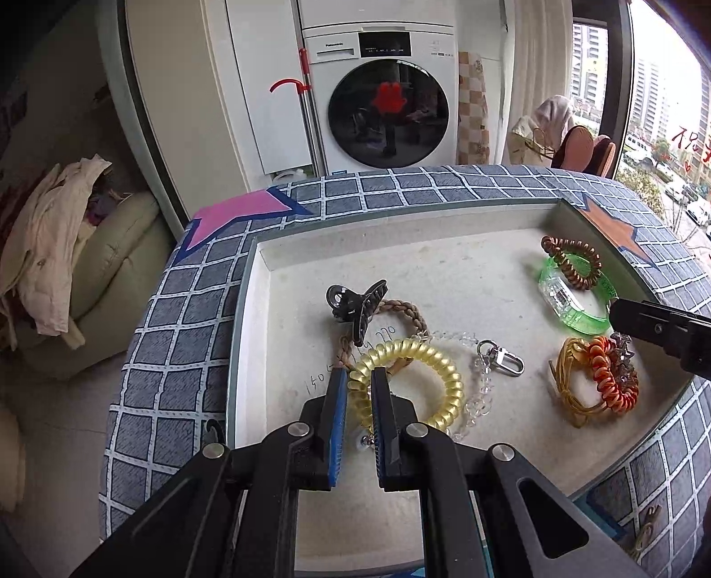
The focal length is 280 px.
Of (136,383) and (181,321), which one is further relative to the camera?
(181,321)

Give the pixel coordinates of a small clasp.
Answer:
(643,532)

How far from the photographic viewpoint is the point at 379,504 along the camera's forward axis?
0.099 m

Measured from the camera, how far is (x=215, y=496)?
0.047 meters

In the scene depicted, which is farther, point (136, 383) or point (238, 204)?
point (238, 204)

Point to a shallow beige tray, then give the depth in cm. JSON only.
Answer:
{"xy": [447, 267], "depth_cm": 19.9}

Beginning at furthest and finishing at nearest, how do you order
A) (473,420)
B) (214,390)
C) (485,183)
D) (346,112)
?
(346,112) > (485,183) > (214,390) > (473,420)

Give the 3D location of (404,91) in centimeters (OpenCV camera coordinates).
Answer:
(18.4, -77.4, 87.0)

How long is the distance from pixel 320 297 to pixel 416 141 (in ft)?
3.547

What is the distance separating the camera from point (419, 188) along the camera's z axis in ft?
0.968

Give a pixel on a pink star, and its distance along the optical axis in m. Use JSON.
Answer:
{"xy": [236, 213], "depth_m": 0.310}

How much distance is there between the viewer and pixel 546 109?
0.611m

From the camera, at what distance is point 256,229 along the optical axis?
27.7 cm

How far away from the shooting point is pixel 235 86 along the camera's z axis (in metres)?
0.718

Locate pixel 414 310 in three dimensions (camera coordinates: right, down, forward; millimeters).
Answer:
(36, 13, 164)

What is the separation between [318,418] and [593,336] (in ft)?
0.607

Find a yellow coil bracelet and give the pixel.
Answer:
[428,371]

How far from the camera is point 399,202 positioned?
10.97 inches

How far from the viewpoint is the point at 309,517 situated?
0.317 feet

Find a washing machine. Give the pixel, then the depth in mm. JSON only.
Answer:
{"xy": [384, 96], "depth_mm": 882}

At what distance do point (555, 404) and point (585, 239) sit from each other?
0.540 feet

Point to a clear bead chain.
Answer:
(480, 392)

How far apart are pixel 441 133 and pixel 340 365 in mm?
1177
